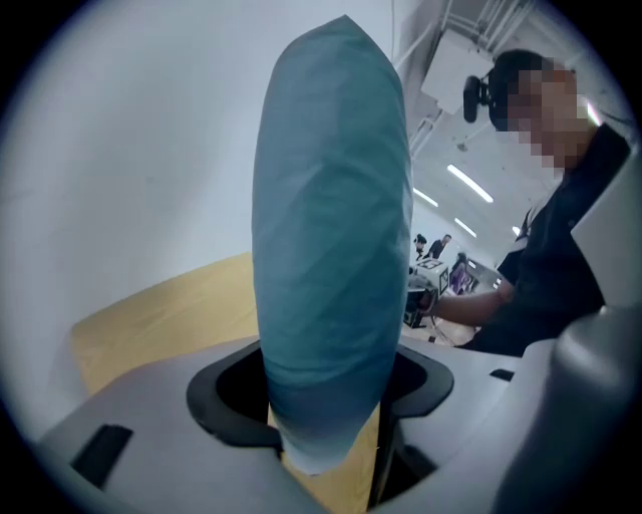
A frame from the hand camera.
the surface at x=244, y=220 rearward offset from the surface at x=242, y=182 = 10.0 centimeters
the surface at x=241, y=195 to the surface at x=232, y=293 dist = 28.4 centimeters
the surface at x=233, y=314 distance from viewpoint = 33.2 centimeters
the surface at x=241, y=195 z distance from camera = 39.6 centimeters
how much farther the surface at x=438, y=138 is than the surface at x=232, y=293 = 170.2 centimeters
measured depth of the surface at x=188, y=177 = 22.6 centimeters
